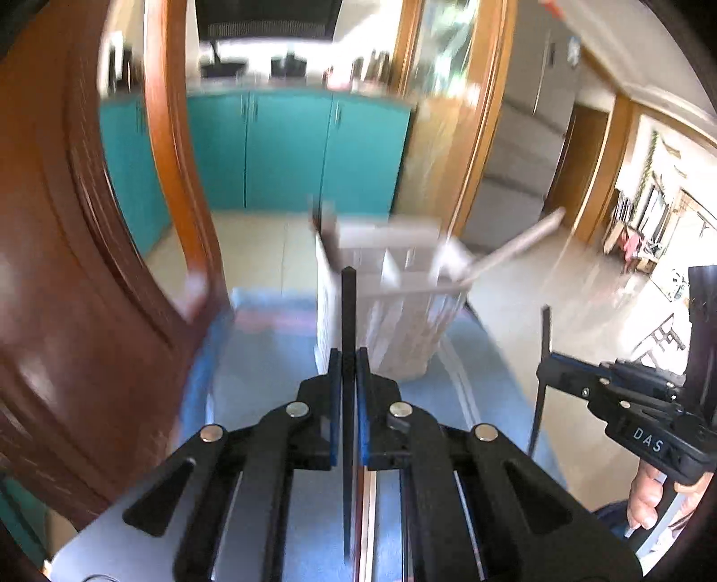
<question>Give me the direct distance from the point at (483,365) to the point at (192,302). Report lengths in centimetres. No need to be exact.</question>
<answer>36</answer>
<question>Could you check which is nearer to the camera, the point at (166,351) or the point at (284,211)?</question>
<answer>point at (166,351)</answer>
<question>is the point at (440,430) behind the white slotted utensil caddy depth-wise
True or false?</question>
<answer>False</answer>
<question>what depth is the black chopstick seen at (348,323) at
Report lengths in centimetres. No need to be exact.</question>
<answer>12</answer>
